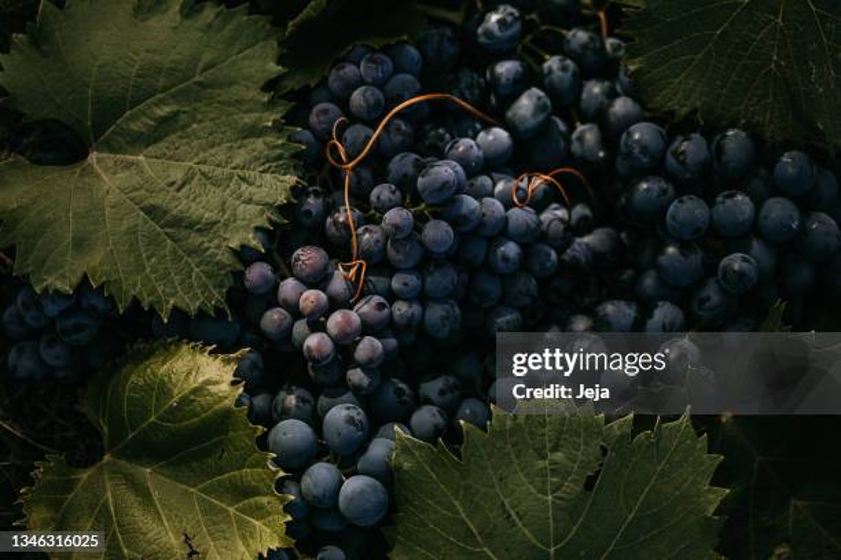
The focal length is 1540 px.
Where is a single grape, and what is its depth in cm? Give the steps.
Position in the image: (345, 428)
Edge pixels: (338, 453), (352, 405)
Apparent size = √((352 - 338)² + (453 - 405)²) = 50 px
Actual size ≈ 1.5 cm
Distance from the camera = focal length × actual size / apparent size = 1540 × 1.5 / 50 = 46.2 cm
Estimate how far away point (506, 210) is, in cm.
48.2
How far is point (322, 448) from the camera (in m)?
0.474
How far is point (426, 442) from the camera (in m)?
0.466
